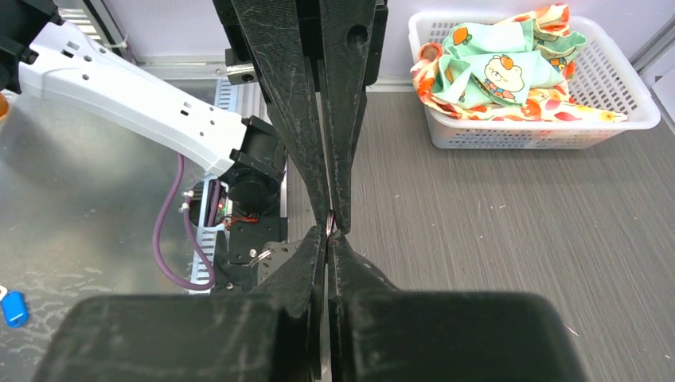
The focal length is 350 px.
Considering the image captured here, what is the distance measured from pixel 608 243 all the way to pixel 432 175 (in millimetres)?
281

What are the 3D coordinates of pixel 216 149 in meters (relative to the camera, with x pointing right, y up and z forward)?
(-0.124, 0.049, 0.366)

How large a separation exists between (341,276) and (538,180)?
581 millimetres

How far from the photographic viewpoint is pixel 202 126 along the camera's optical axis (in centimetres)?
36.1

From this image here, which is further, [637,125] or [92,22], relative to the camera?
[92,22]

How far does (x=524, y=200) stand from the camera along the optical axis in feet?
1.785

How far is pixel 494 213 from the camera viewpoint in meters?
0.531

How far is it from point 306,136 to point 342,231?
0.147 feet

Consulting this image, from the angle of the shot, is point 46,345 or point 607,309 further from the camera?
point 607,309

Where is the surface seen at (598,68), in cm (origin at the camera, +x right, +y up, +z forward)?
(46.1, 22.1, 59.2)

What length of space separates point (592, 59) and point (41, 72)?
0.782 meters

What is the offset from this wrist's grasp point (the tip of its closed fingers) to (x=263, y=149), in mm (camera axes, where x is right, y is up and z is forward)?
(-79, 72, 251)

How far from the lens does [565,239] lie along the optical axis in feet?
1.694

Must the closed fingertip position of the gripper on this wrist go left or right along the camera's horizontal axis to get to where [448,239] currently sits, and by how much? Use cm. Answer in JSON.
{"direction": "right", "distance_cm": 17.3}

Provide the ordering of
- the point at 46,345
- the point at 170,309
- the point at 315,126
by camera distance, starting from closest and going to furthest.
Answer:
the point at 170,309, the point at 315,126, the point at 46,345

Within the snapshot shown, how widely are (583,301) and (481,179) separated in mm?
219

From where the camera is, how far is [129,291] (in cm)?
44.6

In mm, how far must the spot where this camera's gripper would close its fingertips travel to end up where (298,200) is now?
382

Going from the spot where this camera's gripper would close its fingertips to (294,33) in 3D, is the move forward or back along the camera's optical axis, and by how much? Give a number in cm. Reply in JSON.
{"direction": "back", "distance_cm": 2.9}

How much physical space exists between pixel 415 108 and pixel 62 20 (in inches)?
19.83

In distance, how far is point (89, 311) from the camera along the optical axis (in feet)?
0.111

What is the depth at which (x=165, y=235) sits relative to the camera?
0.486 meters

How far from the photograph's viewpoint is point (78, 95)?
30.9 centimetres

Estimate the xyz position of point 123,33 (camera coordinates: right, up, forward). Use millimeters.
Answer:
(-363, 280, 590)

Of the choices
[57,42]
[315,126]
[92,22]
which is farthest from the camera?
[92,22]

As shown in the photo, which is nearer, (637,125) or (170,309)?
(170,309)

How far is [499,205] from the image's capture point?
537 millimetres
